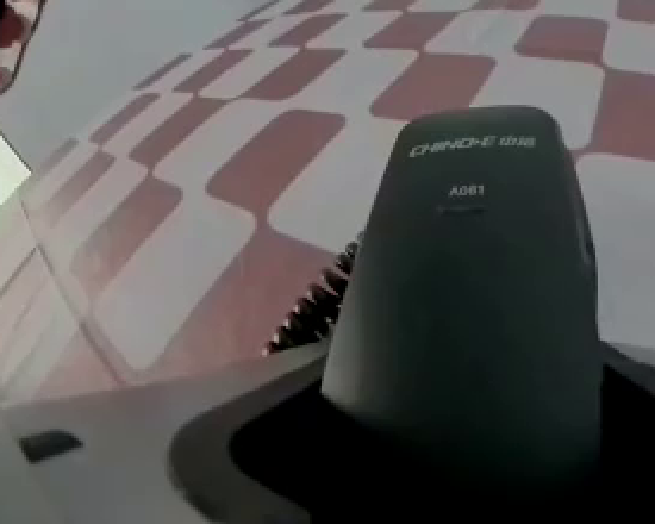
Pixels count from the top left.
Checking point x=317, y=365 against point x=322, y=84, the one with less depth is point x=317, y=365.
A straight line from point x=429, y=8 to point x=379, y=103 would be 17.3 cm long.
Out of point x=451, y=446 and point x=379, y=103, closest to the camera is point x=451, y=446.
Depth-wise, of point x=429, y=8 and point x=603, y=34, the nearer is point x=603, y=34.
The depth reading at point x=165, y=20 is 109.2 cm.
